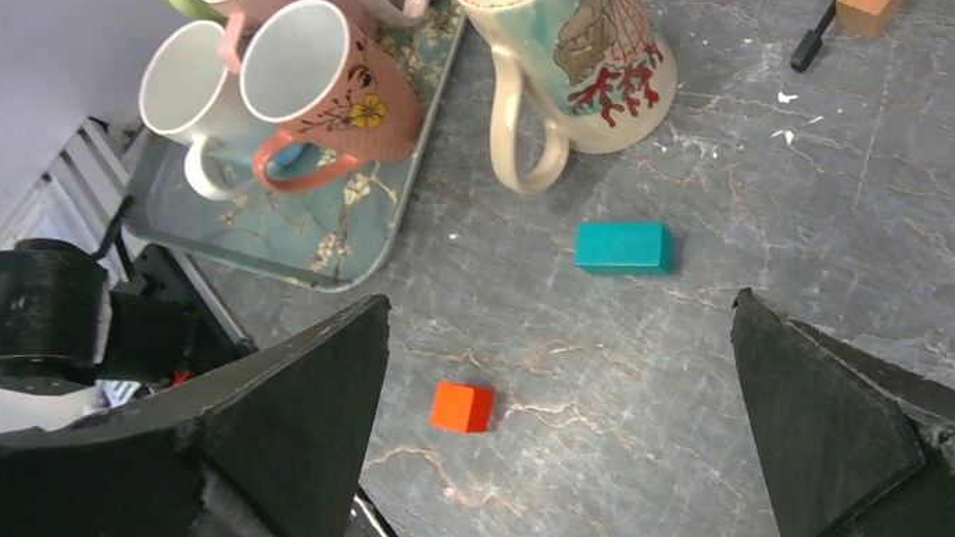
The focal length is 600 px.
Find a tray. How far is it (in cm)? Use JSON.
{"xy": [310, 237], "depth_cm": 45.0}
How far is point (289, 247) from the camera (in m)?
0.456
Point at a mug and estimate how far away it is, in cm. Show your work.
Pixel: (350, 88)
Edge pixels: (293, 2), (347, 172)
Size in pixels = sqrt((347 - 293)^2 + (172 - 2)^2) = 178 px
True size ≈ 11.2 cm
Depth = focal length * true size / size in pixels = 600 * 11.2 / 178 = 37.8 cm
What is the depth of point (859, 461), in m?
0.085
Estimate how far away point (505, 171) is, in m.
0.335
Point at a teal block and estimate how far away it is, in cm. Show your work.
Pixel: (619, 247)
Edge pixels: (576, 248), (671, 248)
Size in pixels = 671 - 576 = 95 px
True size ≈ 5.3 cm
Depth = focal length * true size / size in pixels = 600 * 5.3 / 95 = 33.5 cm
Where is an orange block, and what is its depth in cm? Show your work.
Pixel: (460, 414)
Edge pixels: (433, 403), (490, 413)
Size in pixels = sqrt((490 - 433)^2 + (413 - 403)^2) = 58 px
True size ≈ 3.4 cm
Depth = focal length * true size / size in pixels = 600 * 3.4 / 58 = 35.2 cm
